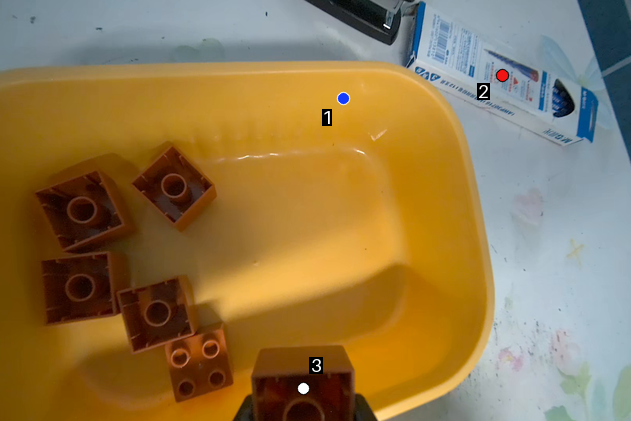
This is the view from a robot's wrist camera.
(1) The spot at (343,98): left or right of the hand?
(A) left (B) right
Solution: B
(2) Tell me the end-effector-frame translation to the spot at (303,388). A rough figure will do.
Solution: 0 cm to the right, 1 cm up, 0 cm back.
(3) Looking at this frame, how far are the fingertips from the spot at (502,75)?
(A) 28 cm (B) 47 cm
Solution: A
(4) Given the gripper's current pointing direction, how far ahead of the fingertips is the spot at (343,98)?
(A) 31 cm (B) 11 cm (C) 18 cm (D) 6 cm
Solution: B
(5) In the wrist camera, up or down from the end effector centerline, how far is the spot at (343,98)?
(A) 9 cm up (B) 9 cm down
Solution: A
